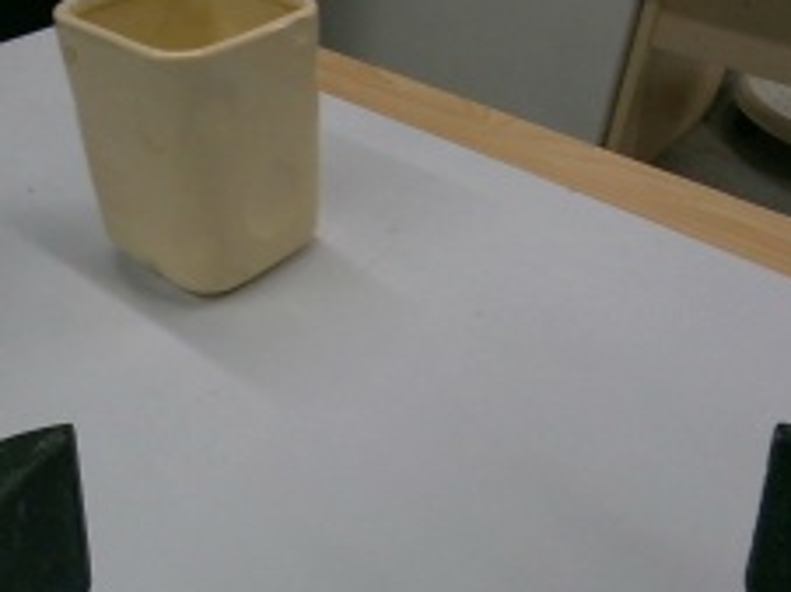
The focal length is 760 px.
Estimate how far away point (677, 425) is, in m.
0.290
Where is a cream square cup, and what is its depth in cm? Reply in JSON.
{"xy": [187, 57], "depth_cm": 25.7}
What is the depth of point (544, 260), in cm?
36.5
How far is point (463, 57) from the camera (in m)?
1.502
